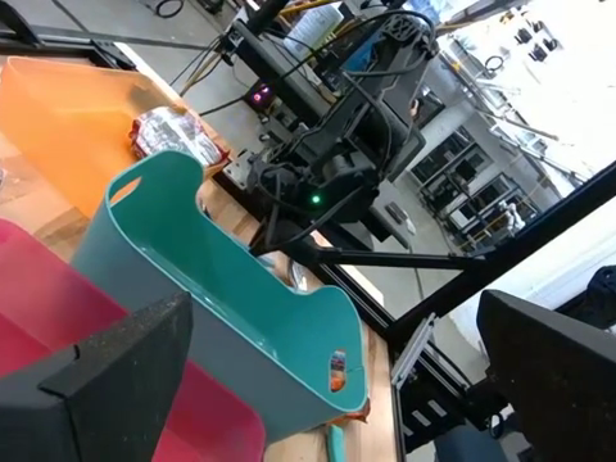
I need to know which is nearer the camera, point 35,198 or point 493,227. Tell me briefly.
Point 35,198.
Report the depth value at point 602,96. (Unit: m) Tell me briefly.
The depth is 4.3m.
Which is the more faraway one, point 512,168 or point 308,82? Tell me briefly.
Looks like point 512,168.
